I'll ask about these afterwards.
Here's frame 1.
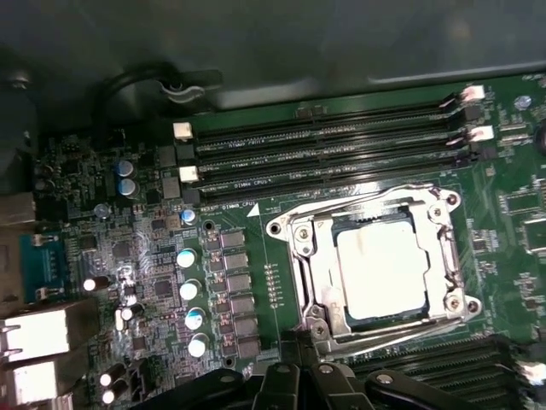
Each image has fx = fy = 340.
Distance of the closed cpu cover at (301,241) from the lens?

0.163 m

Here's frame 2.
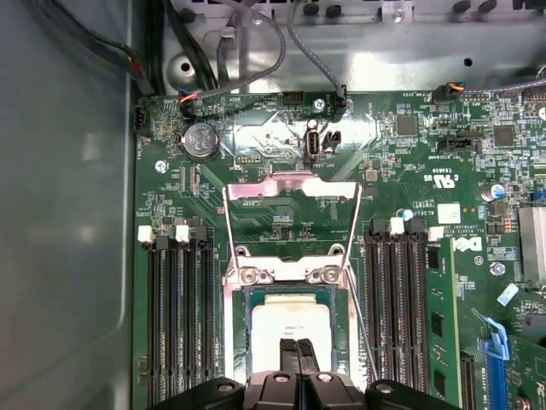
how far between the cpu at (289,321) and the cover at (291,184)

0.082 m

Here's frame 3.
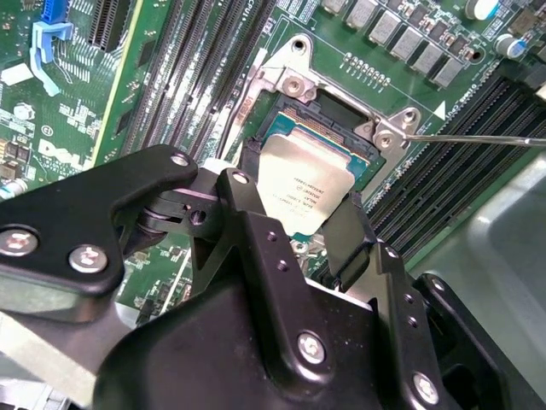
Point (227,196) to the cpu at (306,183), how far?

0.056 m

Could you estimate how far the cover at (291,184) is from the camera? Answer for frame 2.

0.144 m

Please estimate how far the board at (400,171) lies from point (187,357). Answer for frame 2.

0.162 m

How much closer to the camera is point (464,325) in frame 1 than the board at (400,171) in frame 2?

0.027 m

